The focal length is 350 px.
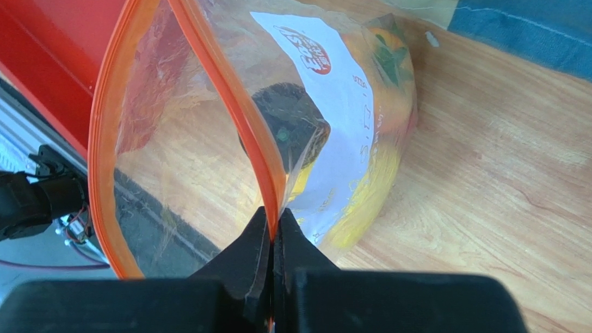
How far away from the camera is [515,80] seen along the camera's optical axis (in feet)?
0.97

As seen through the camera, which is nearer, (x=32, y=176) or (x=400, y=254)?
(x=400, y=254)

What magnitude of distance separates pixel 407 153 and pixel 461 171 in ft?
0.16

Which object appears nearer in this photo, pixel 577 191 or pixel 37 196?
pixel 577 191

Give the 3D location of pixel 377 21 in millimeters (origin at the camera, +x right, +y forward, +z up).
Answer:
(72, 317, 129)

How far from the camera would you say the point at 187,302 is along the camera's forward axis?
3.2 centimetres

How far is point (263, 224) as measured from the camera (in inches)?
4.63

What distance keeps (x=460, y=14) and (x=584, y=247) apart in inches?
8.72

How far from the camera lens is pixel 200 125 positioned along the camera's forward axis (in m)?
0.43

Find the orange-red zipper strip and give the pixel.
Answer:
(244, 116)

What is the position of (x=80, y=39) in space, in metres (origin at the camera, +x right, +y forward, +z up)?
(-0.304, 0.475, 0.179)

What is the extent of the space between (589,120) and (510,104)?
54mm

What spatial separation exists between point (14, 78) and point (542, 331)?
66.3cm

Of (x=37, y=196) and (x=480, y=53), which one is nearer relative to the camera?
(x=480, y=53)

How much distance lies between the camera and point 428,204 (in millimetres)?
344

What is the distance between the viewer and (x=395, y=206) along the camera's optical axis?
0.36 meters

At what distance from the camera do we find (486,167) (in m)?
0.32

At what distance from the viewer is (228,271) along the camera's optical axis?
8.0 centimetres
